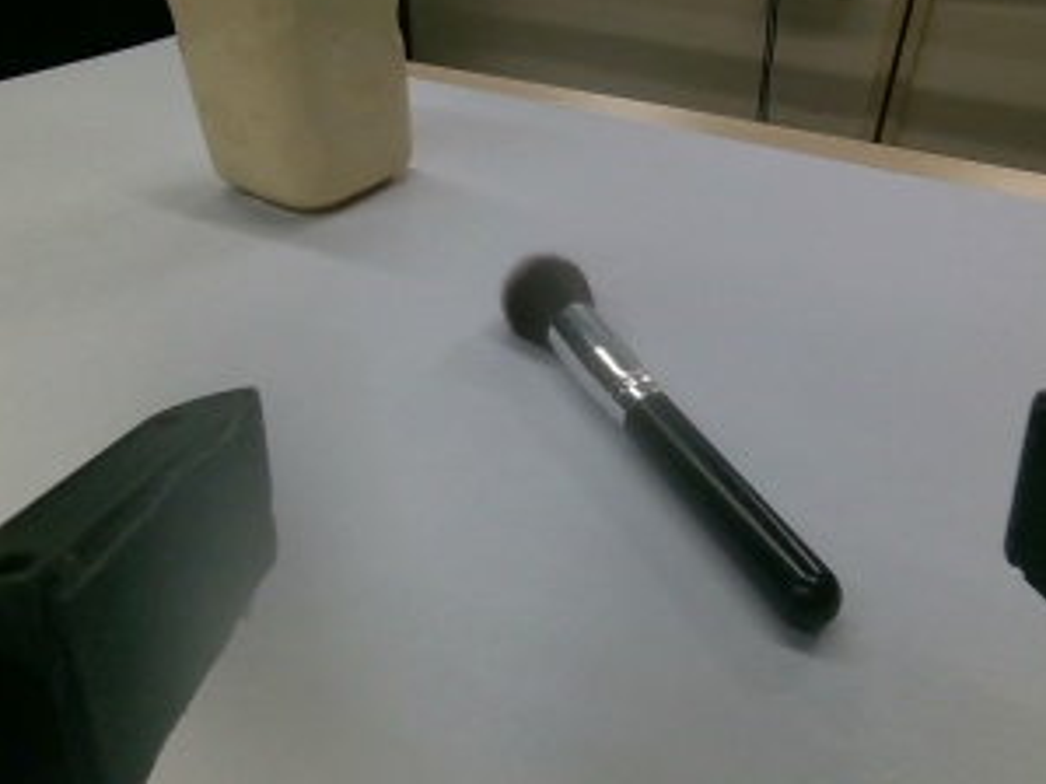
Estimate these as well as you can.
Suppose a calibration error shifted a marker from the silver ferrule to the cup. In which direction is the shift, right or left?
1) right
2) left
2) left

If the cup is the target, which direction of camera turn would correct the aim, left or right?
1) right
2) left
2) left

